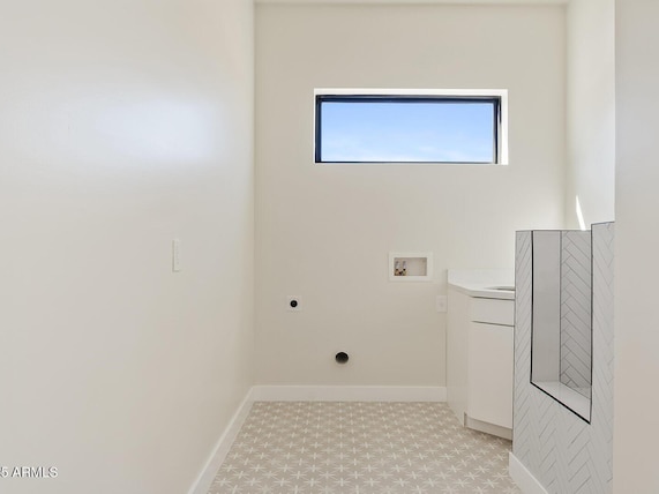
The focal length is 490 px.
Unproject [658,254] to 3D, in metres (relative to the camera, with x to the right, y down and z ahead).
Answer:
(0.64, 0.01, 0.95)

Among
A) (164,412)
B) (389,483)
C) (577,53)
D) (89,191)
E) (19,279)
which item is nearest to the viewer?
(19,279)

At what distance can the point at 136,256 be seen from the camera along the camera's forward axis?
1.46m

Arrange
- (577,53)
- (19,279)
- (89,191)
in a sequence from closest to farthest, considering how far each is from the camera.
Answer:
1. (19,279)
2. (89,191)
3. (577,53)

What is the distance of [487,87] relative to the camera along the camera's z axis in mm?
3470

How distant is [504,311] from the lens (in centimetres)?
272

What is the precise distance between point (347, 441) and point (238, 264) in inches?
46.7

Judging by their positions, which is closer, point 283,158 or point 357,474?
point 357,474

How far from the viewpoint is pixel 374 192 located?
3484mm

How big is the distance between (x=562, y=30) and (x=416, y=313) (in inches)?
88.6

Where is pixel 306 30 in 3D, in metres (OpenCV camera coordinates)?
(-0.16, -1.53, 3.49)

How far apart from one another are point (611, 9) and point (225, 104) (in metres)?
2.27

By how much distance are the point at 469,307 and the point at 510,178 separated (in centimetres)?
111

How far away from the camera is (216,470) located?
7.70 feet

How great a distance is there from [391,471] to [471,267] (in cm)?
160

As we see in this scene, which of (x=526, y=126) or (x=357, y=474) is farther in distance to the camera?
(x=526, y=126)

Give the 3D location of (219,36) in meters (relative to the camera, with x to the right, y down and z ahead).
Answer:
(-0.55, -1.06, 2.50)

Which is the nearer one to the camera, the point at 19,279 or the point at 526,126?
the point at 19,279

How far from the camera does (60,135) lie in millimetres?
1039

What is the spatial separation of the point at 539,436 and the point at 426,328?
151 cm

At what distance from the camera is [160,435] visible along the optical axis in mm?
1670

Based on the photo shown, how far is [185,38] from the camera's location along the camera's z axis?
1.93 meters

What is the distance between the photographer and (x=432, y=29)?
347cm
